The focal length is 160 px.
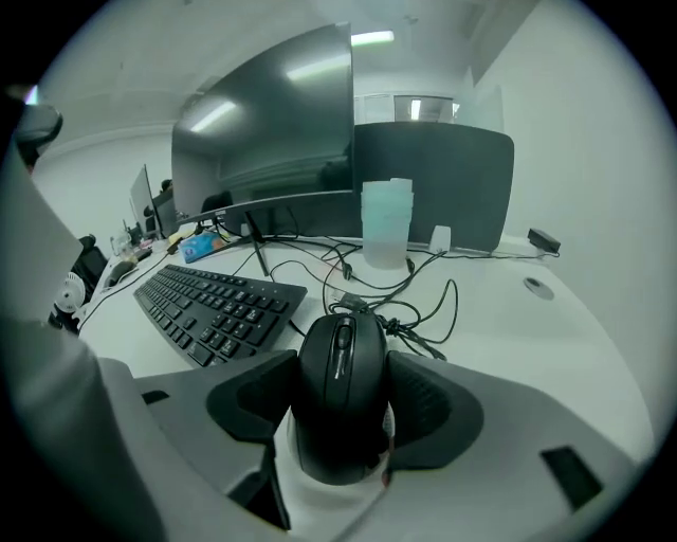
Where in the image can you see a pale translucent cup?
(385,221)

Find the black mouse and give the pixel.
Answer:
[339, 417]

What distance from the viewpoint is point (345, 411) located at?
0.276ft
